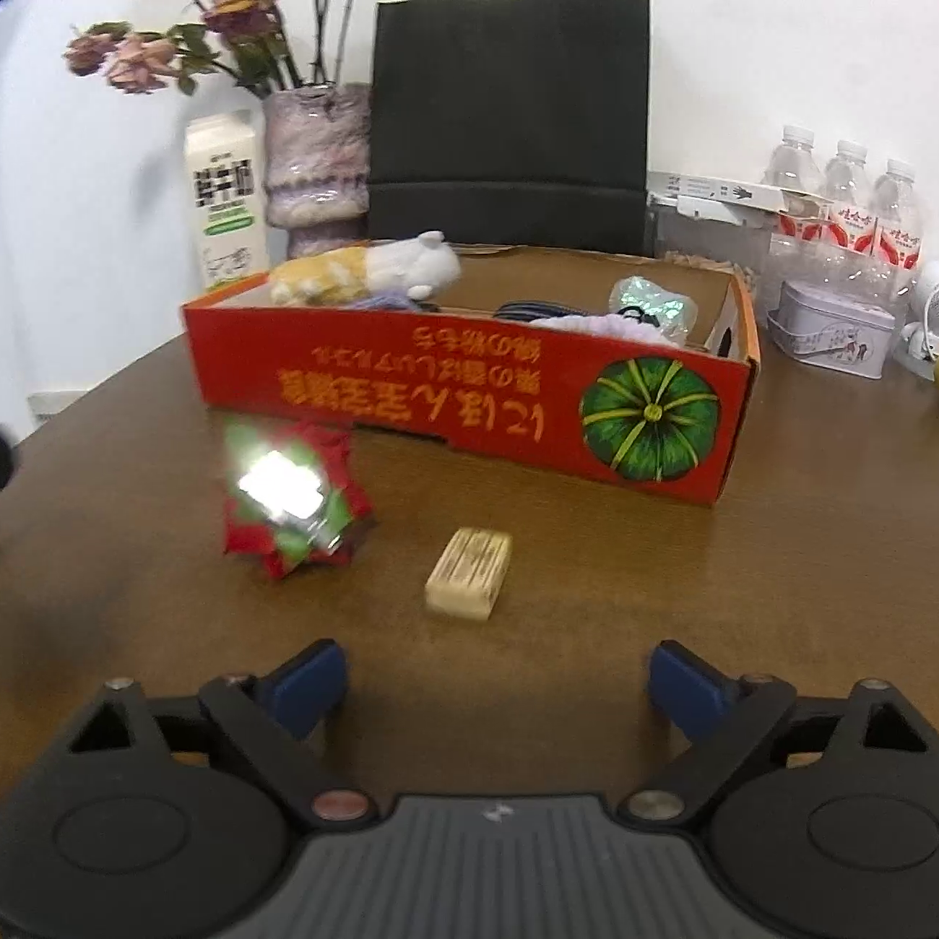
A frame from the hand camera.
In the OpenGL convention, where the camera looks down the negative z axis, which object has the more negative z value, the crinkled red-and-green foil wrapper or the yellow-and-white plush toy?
The yellow-and-white plush toy

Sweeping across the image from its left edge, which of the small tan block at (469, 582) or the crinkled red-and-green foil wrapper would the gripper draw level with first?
The crinkled red-and-green foil wrapper

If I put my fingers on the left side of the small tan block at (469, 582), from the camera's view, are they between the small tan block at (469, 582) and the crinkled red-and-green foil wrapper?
Yes

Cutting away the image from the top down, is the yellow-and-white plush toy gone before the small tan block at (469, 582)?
Yes

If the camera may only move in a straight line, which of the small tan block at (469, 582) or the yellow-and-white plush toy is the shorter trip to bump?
The small tan block

